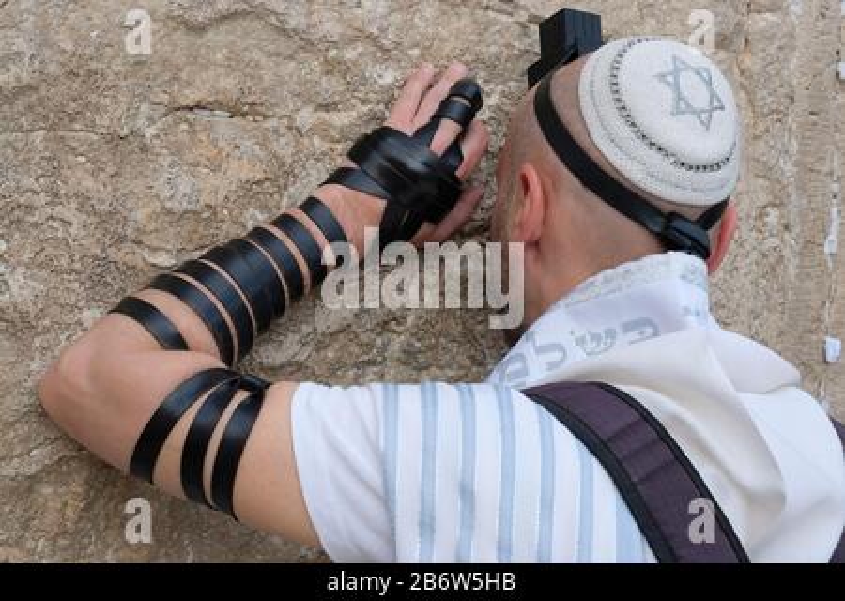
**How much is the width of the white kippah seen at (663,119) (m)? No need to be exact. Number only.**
0.16

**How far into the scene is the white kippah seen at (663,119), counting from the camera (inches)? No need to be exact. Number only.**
53

